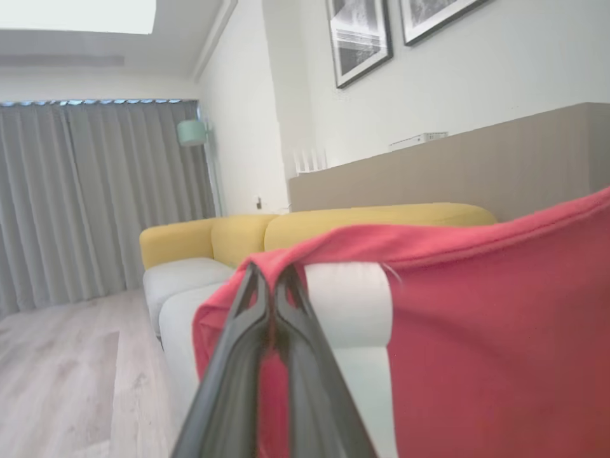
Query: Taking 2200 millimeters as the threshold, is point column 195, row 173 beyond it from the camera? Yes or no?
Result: yes
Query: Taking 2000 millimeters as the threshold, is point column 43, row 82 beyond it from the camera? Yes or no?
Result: yes
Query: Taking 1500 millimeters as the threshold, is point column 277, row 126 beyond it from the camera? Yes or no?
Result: yes
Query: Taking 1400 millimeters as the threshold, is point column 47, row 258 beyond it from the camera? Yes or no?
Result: yes
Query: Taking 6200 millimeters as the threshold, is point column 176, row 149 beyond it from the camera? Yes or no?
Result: no
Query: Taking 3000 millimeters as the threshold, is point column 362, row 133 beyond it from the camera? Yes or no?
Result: no
